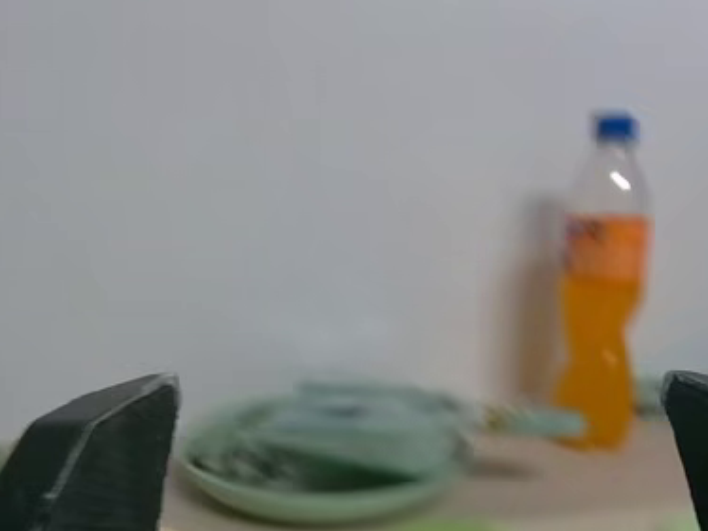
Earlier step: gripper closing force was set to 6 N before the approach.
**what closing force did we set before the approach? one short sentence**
The closing force was set to 6 N.

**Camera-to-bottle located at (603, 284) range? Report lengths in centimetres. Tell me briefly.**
56 centimetres, roughly.

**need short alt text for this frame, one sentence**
Blurry gripper view of a pale green plate and a drink bottle on a table against a plain wall.

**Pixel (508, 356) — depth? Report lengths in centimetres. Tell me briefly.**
Approximately 64 centimetres.

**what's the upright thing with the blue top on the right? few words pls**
a bottle of orange drink

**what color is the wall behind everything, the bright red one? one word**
White

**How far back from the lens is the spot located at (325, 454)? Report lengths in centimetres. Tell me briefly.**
45 centimetres or so.

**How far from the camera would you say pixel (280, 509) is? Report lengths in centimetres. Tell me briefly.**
43 centimetres.

